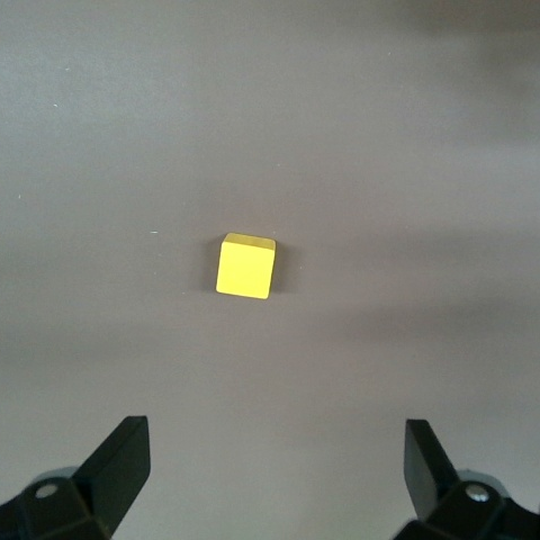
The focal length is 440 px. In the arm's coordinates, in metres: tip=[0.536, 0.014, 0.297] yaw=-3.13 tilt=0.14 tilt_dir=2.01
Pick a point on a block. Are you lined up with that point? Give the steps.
Block: pixel (246, 267)
Where the gripper would land: (279, 261)
Error right in the image: about -0.030 m
Error up in the image: about 0.006 m
Image right, in the arm's axes = (cos(yaw), sin(yaw)) = (cos(-3.13), sin(-3.13)) = (-1.000, -0.012)
Image up, in the arm's axes = (-sin(yaw), cos(yaw)) = (0.012, -1.000)
Move = error right * image right + error up * image up = -0.030 * (-1.000, -0.012) + 0.006 * (0.012, -1.000) = (0.030, -0.006) m
Goal = tip + move = (0.536, 0.014) + (0.030, -0.006) = (0.566, 0.008) m
Distance to move = sqrt(0.030^2 + (-0.006)^2) = 0.031 m
Lined up (within 0.02 m)? 0.031 >= 0.02, so no
